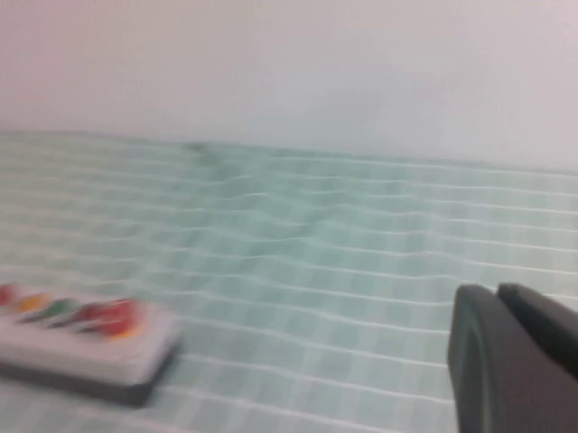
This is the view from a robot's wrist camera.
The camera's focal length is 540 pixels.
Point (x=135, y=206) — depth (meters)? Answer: 0.80 meters
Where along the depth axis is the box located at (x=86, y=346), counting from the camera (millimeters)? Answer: 493 millimeters
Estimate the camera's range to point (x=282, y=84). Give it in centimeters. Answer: 83 centimeters
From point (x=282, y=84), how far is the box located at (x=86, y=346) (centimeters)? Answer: 50 centimeters
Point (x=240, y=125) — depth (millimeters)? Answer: 898 millimeters
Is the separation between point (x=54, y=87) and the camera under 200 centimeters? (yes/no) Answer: Yes
